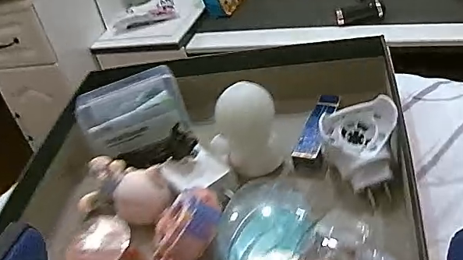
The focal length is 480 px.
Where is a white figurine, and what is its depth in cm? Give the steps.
Pixel: (242, 109)
Edge pixels: (234, 84), (253, 177)
Apparent size = sqrt((253 - 234)**2 + (177 - 84)**2) = 95 px
Physical size ~ 7.0 cm
Depth = focal length * physical size / apparent size = 480 * 7.0 / 95 = 35.4 cm
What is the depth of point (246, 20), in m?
1.33
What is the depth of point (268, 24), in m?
1.27
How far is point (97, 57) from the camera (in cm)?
136.1
